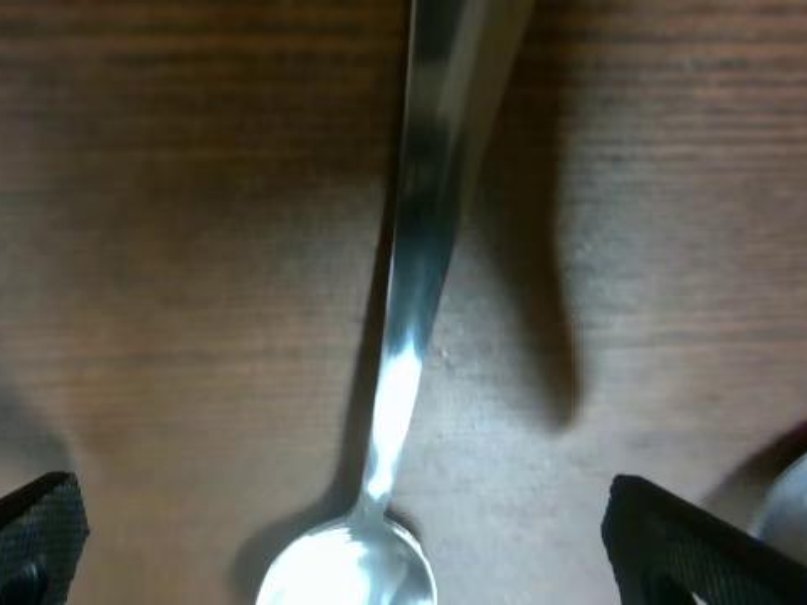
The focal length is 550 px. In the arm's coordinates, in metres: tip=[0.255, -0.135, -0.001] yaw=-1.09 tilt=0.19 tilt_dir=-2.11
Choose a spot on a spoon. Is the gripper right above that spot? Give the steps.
Spoon: pixel (355, 562)
Spot straight below the gripper: (332, 459)
Error right in the image ≈ 0.004 m
Error up in the image ≈ -0.023 m
Image right, in the arm's axes = (cos(yaw), sin(yaw)) = (cos(-1.09), sin(-1.09)) = (0.462, -0.887)
Image up, in the arm's axes = (-sin(yaw), cos(yaw)) = (0.887, 0.462)
Move = error right · image right + error up · image up = 0.004 · (0.462, -0.887) + (-0.023) · (0.887, 0.462) = (-0.019, -0.014) m
Goal = tip + move = (0.255, -0.135) + (-0.019, -0.014) = (0.236, -0.149) m
Length of the move = √((-0.019)² + (-0.014)²) = 0.024 m
Lined up (within 0.02 m)? 0.024 ≥ 0.02, so no
